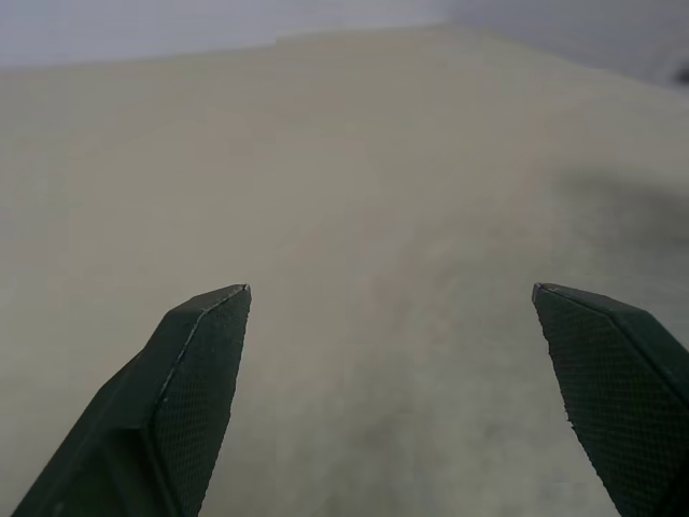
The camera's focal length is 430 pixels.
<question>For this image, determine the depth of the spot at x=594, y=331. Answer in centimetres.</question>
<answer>7.8 centimetres</answer>
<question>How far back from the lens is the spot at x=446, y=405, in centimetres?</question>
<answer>16.9 centimetres</answer>
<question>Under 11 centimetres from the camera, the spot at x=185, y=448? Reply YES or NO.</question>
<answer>YES</answer>
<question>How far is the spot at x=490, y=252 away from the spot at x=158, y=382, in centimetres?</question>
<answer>20.7 centimetres</answer>
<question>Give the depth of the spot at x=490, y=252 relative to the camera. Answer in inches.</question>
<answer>9.3 inches</answer>
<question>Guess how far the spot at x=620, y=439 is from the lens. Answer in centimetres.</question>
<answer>7.1 centimetres</answer>
